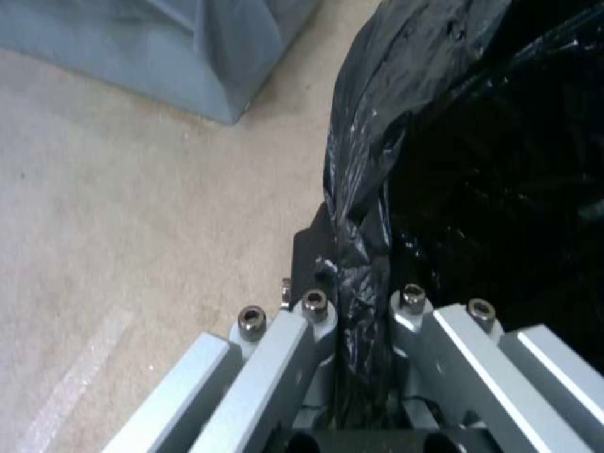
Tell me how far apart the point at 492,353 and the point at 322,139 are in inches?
23.94

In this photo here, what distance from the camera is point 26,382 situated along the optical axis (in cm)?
46.7

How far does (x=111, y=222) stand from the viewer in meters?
0.602

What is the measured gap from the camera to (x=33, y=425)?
0.436m

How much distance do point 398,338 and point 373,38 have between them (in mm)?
96

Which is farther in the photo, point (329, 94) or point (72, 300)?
point (329, 94)

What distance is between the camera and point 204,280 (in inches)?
20.62

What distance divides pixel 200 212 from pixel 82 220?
0.244m

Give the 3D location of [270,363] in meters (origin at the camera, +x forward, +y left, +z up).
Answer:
(0.077, 0.007, -0.024)

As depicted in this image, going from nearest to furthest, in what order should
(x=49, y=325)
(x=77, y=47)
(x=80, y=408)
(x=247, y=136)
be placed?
(x=80, y=408), (x=49, y=325), (x=247, y=136), (x=77, y=47)

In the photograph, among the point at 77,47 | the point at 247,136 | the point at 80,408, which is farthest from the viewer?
the point at 77,47

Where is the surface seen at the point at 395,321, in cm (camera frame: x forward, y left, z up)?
(9.8, -3.0, -2.1)

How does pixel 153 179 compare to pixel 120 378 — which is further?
pixel 153 179

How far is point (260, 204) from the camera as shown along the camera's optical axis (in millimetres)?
590

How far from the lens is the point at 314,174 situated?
618 mm

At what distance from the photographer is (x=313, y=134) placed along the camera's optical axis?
668mm

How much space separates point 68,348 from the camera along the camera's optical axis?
0.486 m

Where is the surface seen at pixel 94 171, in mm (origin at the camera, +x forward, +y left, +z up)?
(673, 453, 100)

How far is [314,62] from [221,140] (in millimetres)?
293

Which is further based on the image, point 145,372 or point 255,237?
point 255,237

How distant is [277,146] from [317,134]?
3.47 inches

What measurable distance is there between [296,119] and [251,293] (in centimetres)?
33.2

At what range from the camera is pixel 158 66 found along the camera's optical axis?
2.224ft
